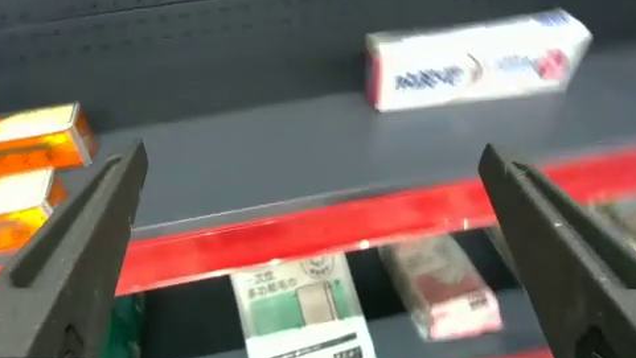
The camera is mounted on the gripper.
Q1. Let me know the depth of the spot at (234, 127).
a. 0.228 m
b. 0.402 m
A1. b

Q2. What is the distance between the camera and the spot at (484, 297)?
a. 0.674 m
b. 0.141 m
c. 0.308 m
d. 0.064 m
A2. a

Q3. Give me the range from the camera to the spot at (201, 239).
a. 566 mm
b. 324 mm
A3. b

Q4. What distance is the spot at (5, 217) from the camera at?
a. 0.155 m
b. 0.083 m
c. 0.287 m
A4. c

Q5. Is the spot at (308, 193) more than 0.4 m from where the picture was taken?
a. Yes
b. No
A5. b

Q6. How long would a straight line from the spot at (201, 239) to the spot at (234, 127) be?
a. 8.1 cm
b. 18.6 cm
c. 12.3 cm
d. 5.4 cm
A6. c

